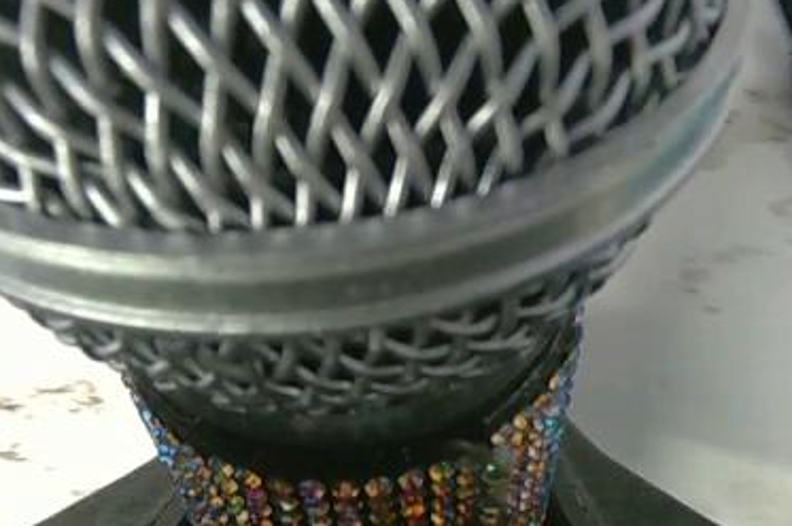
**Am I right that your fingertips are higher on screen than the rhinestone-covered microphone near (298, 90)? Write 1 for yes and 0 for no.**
0

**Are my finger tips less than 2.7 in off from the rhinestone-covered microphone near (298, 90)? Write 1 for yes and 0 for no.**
0

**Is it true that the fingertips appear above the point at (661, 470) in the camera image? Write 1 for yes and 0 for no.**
1

